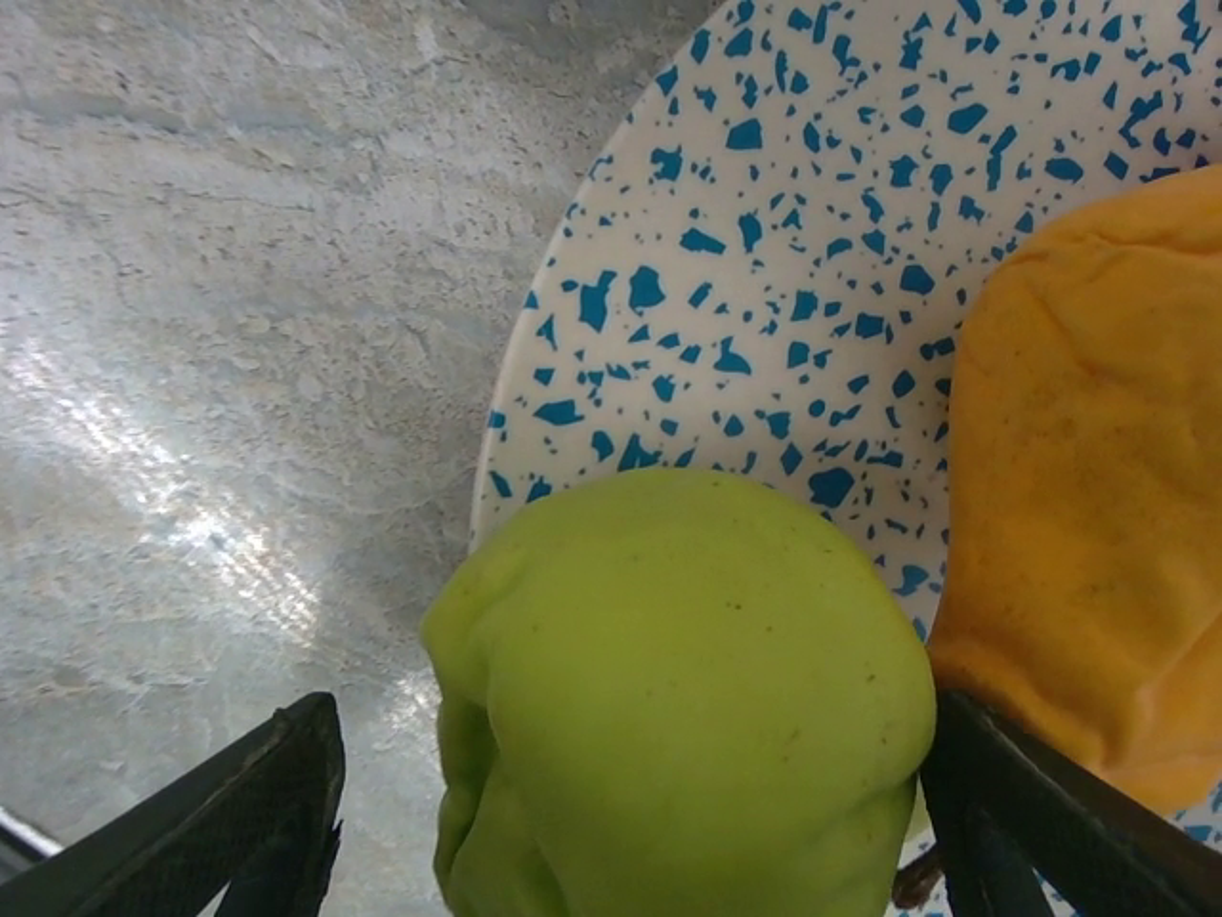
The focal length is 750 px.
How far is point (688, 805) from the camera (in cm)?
6.9
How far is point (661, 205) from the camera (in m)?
0.116
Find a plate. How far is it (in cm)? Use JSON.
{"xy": [764, 230], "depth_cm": 12.2}
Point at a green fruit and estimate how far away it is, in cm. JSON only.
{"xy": [678, 707], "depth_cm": 7.1}
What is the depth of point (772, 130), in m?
0.119
